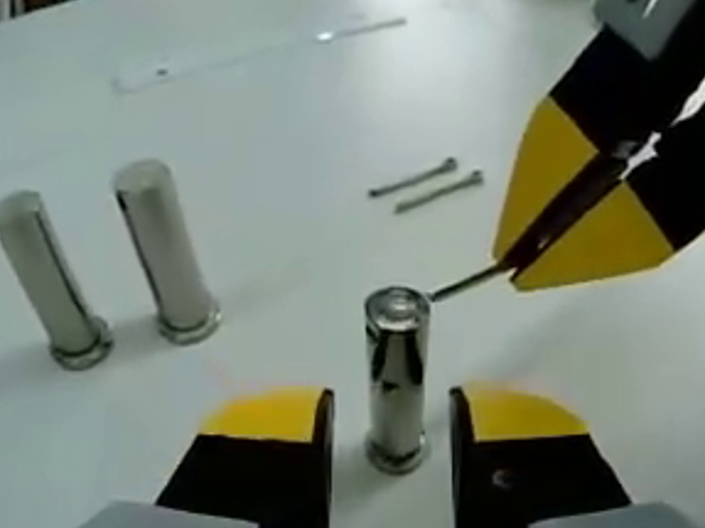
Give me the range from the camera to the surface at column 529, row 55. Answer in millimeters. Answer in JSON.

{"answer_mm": 404}

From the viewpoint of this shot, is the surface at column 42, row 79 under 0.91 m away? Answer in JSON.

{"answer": true}

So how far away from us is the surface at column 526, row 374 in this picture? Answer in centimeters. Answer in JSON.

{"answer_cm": 16.5}

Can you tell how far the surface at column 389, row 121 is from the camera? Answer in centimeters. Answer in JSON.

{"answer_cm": 31.2}

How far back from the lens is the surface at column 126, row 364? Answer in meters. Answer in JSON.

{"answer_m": 0.174}

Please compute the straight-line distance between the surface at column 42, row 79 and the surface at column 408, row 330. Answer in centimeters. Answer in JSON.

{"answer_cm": 48.8}

